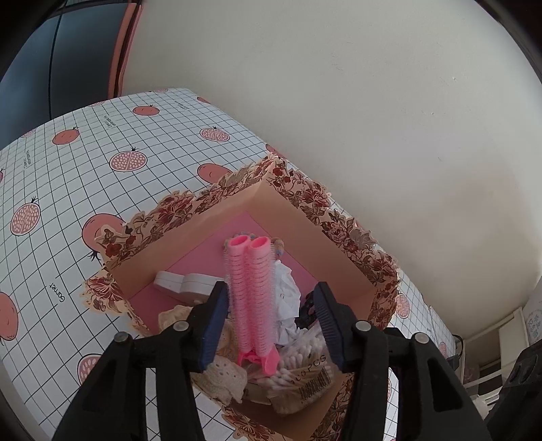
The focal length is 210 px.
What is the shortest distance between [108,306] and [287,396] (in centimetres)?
15.6

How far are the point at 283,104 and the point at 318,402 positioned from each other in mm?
614

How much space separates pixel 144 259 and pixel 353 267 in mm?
252

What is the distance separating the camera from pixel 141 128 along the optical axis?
1.110ft

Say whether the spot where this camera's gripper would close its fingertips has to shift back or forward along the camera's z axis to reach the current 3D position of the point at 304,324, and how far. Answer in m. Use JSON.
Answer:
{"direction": "forward", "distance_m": 0.112}

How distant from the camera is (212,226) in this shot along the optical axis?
256 millimetres

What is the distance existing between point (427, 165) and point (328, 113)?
0.272 meters

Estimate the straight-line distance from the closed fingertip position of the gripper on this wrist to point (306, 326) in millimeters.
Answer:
145

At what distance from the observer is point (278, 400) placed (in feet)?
0.459

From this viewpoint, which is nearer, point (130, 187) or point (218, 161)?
point (130, 187)

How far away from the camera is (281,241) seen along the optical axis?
11.21 inches

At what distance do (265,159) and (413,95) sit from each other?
396 mm

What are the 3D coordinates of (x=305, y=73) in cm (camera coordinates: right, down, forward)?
(8.9, -40.4, 40.8)

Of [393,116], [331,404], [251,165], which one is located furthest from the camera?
[393,116]

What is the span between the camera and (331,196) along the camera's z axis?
54.3 centimetres

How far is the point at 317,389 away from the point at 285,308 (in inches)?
3.48

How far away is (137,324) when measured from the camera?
0.094 metres

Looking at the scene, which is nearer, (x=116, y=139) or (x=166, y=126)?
(x=116, y=139)

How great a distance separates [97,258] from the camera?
0.184 metres

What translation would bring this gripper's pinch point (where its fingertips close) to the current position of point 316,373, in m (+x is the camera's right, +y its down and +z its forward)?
(0.042, 0.089, 0.021)

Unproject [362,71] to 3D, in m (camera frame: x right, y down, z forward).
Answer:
(0.214, -0.373, 0.334)

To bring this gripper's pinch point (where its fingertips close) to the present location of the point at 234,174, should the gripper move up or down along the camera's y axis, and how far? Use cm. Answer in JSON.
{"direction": "up", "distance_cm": 9.1}

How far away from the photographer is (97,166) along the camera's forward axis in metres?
0.244

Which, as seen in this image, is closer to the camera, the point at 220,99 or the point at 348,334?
the point at 348,334

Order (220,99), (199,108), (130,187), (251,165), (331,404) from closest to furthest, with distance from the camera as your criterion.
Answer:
(331,404) < (251,165) < (130,187) < (199,108) < (220,99)

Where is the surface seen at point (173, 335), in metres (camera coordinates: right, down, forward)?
(-0.038, 0.040, 0.068)

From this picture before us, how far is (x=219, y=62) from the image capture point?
1.636 ft
